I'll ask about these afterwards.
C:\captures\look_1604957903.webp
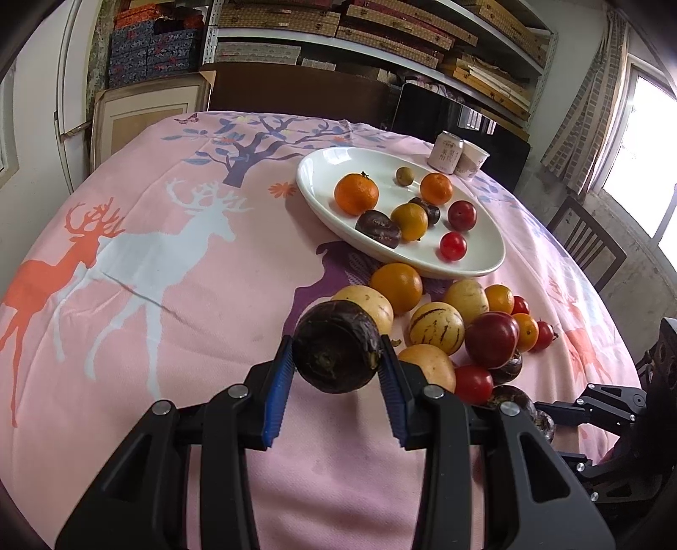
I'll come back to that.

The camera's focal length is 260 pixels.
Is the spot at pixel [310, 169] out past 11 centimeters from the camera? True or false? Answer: True
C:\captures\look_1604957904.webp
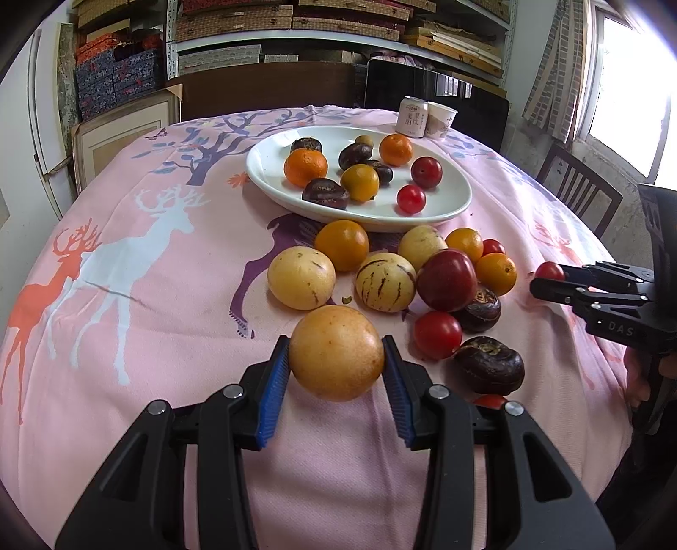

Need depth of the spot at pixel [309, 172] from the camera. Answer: 24.0 centimeters
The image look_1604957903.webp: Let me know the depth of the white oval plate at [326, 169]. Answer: 30.3 centimeters
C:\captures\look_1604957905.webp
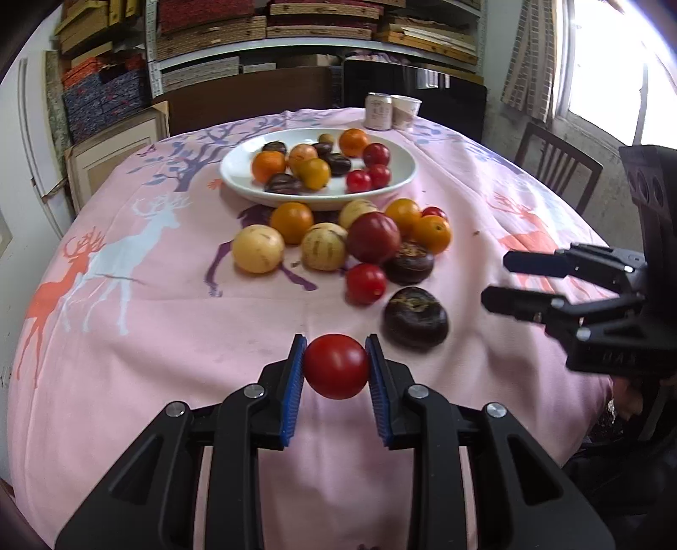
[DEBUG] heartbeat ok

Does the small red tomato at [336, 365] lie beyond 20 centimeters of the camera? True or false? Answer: False
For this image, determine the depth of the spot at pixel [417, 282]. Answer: 20.1 centimeters
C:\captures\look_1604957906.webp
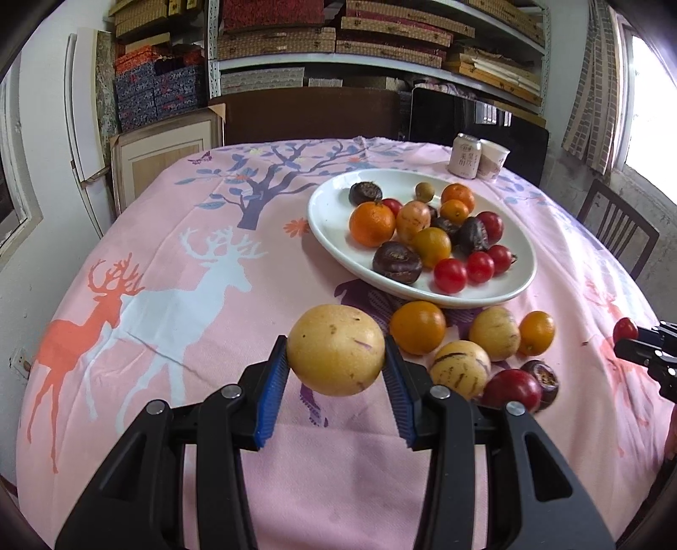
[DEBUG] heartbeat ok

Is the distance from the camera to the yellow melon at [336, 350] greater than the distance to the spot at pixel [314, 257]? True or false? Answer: False
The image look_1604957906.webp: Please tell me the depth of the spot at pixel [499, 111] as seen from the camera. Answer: 95.6 centimeters
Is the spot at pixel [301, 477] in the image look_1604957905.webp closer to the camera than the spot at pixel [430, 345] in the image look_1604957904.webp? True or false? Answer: True
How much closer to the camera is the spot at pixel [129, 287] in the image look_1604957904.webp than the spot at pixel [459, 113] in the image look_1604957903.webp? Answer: 87.0 centimeters
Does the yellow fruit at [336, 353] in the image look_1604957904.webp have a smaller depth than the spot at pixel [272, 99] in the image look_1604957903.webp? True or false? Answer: True
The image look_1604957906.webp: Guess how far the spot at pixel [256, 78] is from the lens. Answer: 90.1 centimeters
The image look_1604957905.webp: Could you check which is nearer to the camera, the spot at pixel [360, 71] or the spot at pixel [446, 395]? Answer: The spot at pixel [446, 395]
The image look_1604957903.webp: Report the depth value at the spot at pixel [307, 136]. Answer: 46.7 centimeters
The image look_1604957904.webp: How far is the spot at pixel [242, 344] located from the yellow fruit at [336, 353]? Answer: 7.2 centimeters
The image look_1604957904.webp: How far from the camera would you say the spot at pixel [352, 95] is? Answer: 104.6 centimeters
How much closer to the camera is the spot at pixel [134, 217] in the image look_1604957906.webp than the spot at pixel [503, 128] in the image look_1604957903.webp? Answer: 79.1 centimeters
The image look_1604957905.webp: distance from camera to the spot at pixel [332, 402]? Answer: 13.5 centimeters
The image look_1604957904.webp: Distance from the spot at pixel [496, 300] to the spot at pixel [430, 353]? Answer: 7.3 centimeters
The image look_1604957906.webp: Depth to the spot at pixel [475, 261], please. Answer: 21.2 centimeters
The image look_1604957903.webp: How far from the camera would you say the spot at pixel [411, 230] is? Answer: 23.7 centimeters
